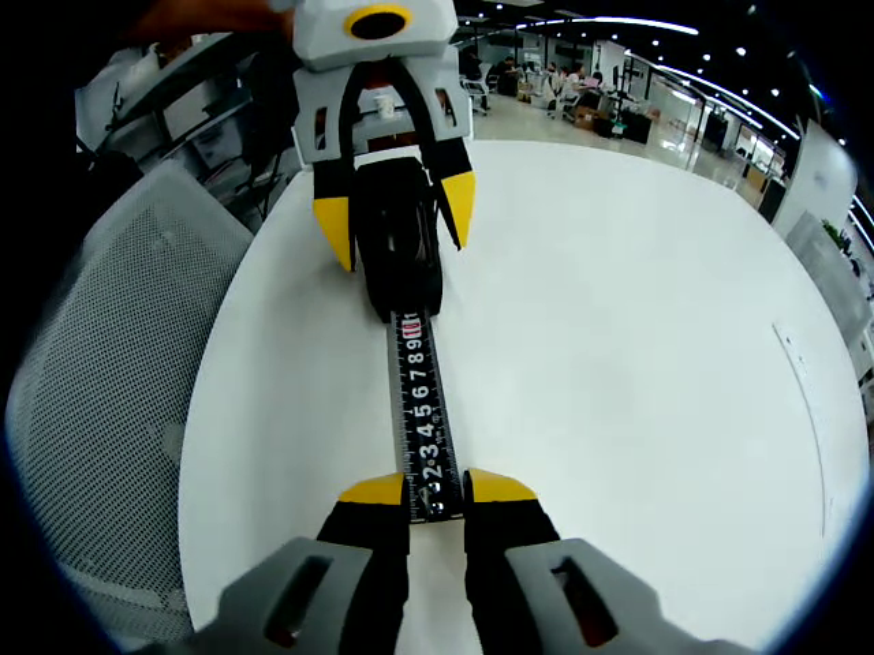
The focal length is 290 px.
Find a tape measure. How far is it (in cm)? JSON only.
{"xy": [426, 450], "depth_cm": 12.0}
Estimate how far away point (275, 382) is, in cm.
16.3
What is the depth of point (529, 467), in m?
0.129
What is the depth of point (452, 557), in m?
0.105
